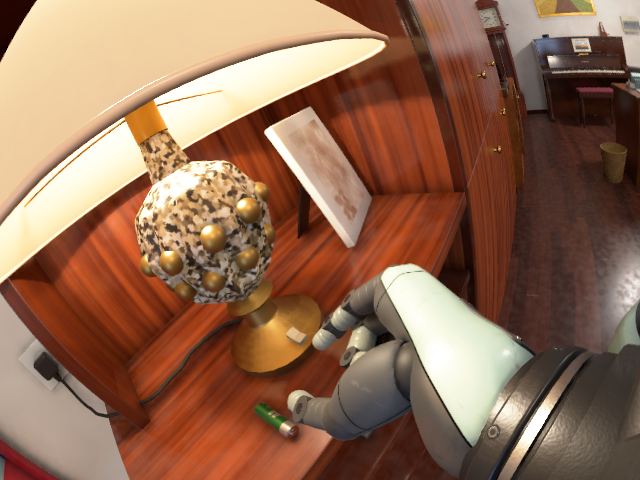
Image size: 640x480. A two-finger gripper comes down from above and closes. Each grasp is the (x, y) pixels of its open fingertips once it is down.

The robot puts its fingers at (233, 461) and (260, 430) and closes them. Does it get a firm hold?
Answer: No

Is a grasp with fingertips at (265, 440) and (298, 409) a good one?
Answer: Yes

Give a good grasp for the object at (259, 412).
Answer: [[266, 436], [290, 407]]

